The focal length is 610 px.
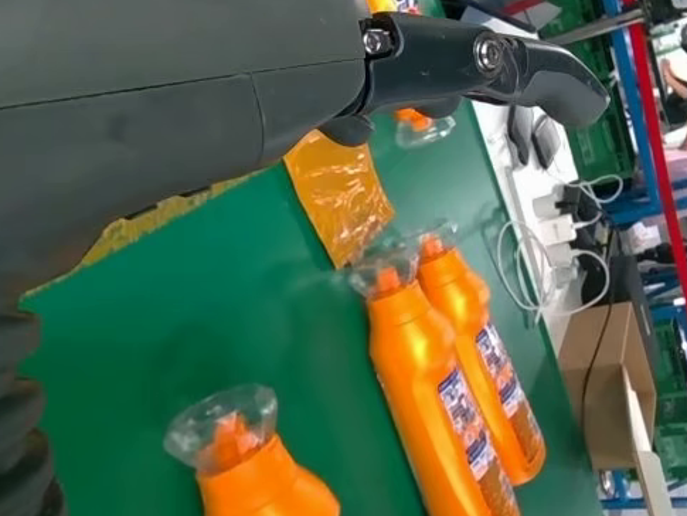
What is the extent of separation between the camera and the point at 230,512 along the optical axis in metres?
0.339

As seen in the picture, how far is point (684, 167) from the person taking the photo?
2.308 m

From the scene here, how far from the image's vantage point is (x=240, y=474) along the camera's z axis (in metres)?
0.338

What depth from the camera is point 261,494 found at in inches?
13.45
